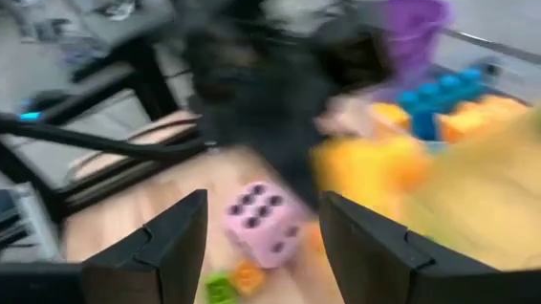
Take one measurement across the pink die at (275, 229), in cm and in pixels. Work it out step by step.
True span ≈ 10.2 cm
Edges: (238, 194), (296, 250)
Span in pixels = √((296 − 238)² + (250 − 194)²) = 81 px
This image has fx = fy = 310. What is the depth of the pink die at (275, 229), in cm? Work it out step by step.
Depth = focal length × true span ÷ span in pixels = 310 × 10.2 ÷ 81 = 39.0 cm
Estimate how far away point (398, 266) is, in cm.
6.3
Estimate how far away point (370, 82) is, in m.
0.21
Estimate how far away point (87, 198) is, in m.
0.58
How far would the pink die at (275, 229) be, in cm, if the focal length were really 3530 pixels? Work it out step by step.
Depth = focal length × true span ÷ span in pixels = 3530 × 10.2 ÷ 81 = 444.5 cm
